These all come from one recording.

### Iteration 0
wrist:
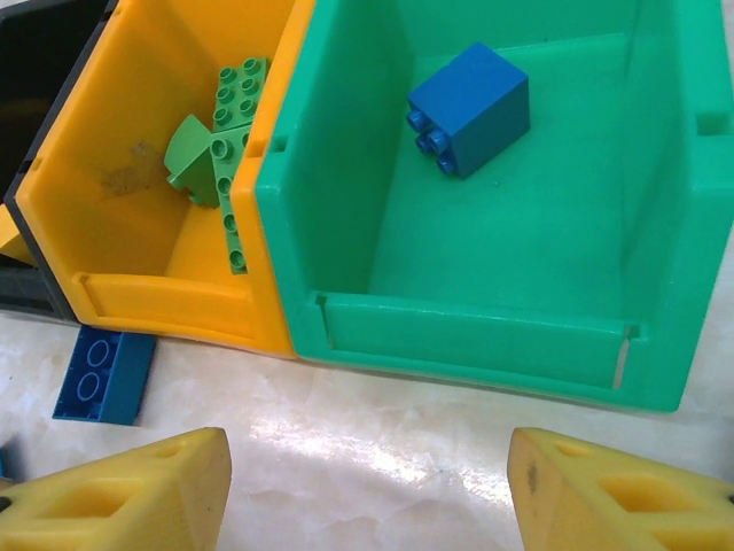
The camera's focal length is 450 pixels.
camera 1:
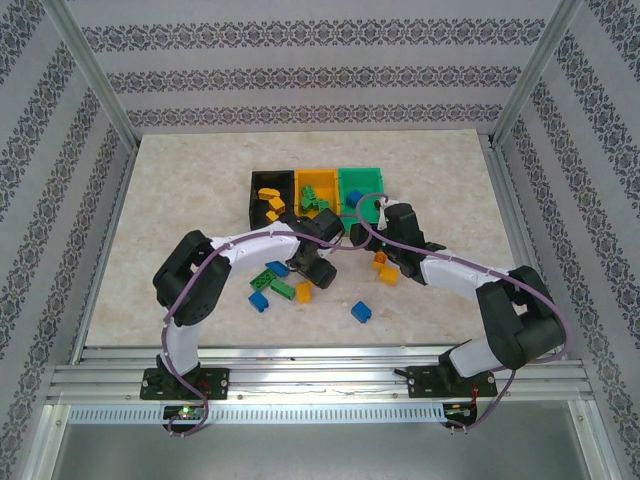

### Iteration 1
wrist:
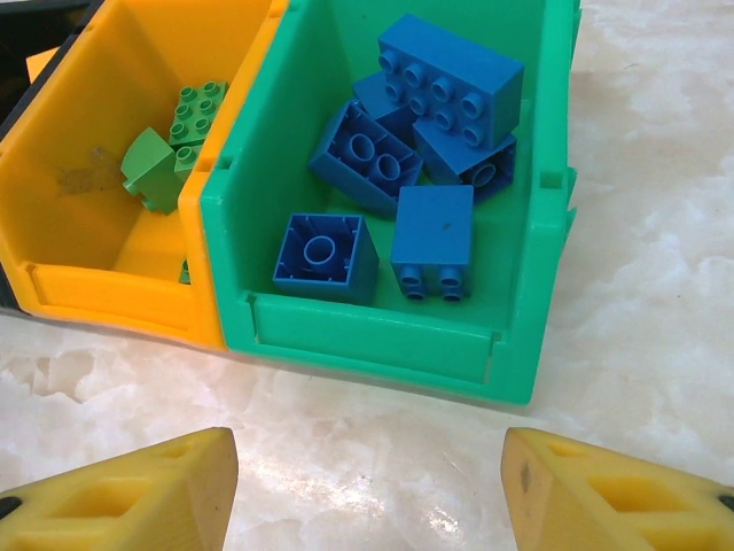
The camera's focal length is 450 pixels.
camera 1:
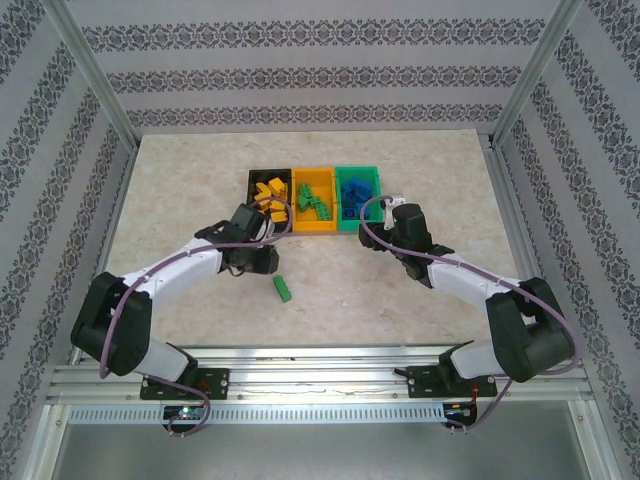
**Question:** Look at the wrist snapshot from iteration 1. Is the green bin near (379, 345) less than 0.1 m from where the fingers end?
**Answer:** Yes.

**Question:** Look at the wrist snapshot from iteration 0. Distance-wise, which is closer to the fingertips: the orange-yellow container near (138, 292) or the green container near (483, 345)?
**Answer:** green container

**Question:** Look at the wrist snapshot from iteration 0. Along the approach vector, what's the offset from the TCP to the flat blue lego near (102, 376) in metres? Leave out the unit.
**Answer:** 0.106

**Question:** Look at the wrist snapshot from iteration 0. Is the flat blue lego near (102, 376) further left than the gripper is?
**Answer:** Yes.

